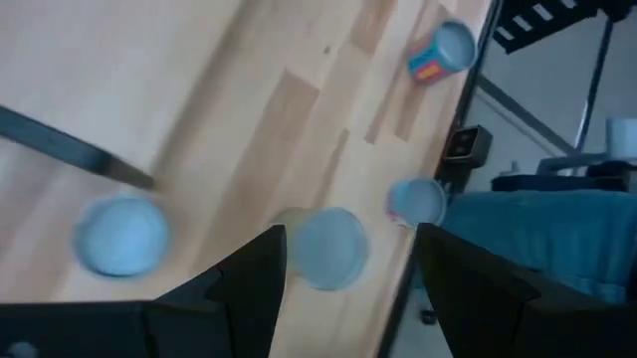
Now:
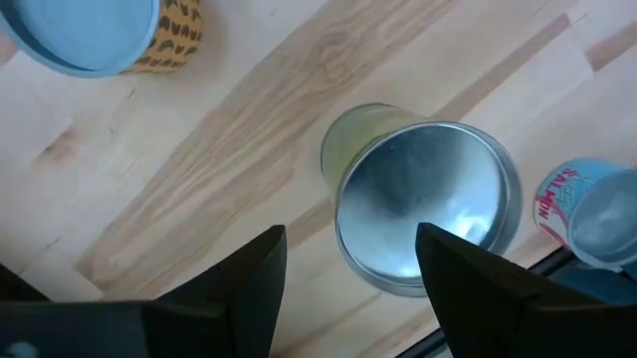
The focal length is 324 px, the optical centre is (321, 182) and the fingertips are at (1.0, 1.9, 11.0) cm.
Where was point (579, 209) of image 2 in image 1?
[405, 208]
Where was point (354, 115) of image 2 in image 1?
[283, 220]
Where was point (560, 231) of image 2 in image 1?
[405, 223]
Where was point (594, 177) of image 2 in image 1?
[402, 191]
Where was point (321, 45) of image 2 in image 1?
[241, 195]
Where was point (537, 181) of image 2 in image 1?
[382, 204]
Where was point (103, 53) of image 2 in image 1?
[136, 259]
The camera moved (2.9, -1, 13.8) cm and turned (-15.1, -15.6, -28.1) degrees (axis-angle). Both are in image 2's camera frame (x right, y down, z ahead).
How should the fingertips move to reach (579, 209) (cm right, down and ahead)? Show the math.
Match in image 1: (405, 208)
Lens distortion: small
Without the rotation = (405, 208) rotated by (15.1, 15.6, 28.1) degrees = (501, 187)
Disparity in x = 501 − 579 = -78 px
Pixels from centre = 501 − 321 = 180 px
Depth = (focal length × move right − pixels from centre × move ahead) / disparity = (324 × 2.9 − 180 × 13.8) / (-78) = (939.6 − 2484) / (-78) = -1544.4 / (-78) = 19.8 cm
Right of the camera ≈ 16.0 cm
Down from the camera ≈ 1.7 cm
From the fingertips = (right, down, depth) − fingertips = (16.0, 1.7, 19.8) − (1.0, 1.9, 11.0) = (15.0, -0.2, 8.8) cm
Would the fingertips close on that exact spot? no
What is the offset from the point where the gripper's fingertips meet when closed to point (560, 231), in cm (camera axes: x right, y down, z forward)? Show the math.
Match in image 1: (405, 223)
Lens distortion: small
Without the rotation = (405, 223) rotated by (15.1, 15.6, 28.1) degrees = (491, 201)
Disparity in x = 491 − 560 = -69 px
Pixels from centre = 491 − 321 = 170 px
Depth = (focal length × move right − pixels from centre × move ahead) / disparity = (324 × 2.9 − 170 × 13.8) / (-69) = (939.6 − 2346) / (-69) = -1406.4 / (-69) = 20.4 cm
Right of the camera ≈ 15.3 cm
Down from the camera ≈ 3.1 cm
From the fingertips = (right, down, depth) − fingertips = (15.3, 3.1, 20.4) − (1.0, 1.9, 11.0) = (14.3, 1.2, 9.4) cm
Would the fingertips close on that exact spot? no
